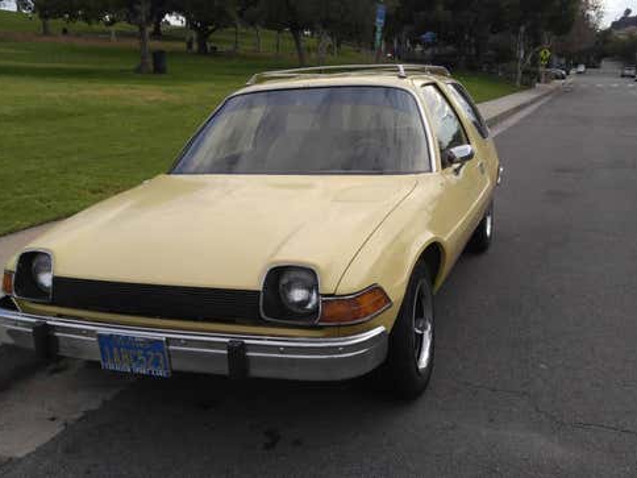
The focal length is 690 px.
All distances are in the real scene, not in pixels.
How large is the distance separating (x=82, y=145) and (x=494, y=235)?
702 cm

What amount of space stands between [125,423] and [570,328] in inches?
109

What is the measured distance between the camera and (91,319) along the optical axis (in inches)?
118

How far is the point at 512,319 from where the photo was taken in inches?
179

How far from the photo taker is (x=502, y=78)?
175 feet

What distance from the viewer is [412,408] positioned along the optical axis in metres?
3.35

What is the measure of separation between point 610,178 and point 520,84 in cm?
3977

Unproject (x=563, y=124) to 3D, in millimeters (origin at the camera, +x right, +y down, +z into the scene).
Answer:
(7106, -3316, 19953)

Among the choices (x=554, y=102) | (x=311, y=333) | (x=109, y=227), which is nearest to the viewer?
(x=311, y=333)

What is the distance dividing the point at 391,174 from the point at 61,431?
217cm

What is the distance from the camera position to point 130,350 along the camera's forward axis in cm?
291

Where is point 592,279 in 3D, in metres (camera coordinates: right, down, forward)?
(2.12, 0.32, 5.34)

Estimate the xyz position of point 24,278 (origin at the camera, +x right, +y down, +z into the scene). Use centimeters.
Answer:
(-135, 18, 314)

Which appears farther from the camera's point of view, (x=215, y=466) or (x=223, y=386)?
(x=223, y=386)

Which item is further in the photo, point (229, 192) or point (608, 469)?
point (229, 192)

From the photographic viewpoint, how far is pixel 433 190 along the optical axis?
378 cm

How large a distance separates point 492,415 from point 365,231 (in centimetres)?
111

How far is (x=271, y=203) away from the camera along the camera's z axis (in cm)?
340

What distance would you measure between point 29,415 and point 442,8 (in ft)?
170

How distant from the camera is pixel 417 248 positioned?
321cm

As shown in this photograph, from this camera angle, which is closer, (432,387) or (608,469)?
(608,469)

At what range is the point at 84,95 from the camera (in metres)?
17.6

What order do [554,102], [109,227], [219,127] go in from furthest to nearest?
[554,102]
[219,127]
[109,227]
